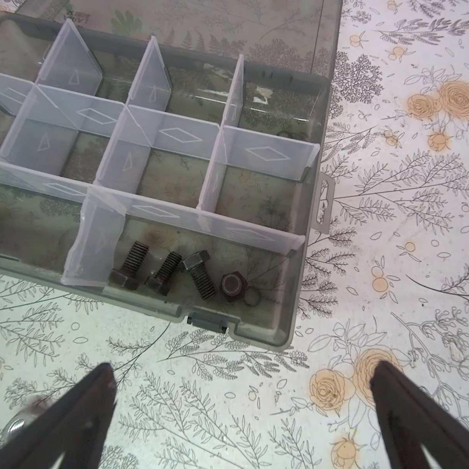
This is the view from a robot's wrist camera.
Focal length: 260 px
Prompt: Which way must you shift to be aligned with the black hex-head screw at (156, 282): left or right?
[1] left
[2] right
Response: [1] left

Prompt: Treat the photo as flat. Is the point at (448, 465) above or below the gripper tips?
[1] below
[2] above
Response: [1] below

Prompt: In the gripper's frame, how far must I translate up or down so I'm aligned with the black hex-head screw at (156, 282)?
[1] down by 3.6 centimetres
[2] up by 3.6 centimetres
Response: [1] down by 3.6 centimetres

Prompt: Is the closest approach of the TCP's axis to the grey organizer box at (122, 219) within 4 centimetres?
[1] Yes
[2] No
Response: [2] No

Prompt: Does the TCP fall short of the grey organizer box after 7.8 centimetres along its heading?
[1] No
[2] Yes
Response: [2] Yes

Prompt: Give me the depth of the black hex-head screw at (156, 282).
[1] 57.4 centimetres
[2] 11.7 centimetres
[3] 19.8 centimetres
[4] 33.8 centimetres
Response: [3] 19.8 centimetres

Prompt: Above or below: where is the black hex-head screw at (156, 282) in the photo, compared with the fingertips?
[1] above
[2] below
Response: [1] above

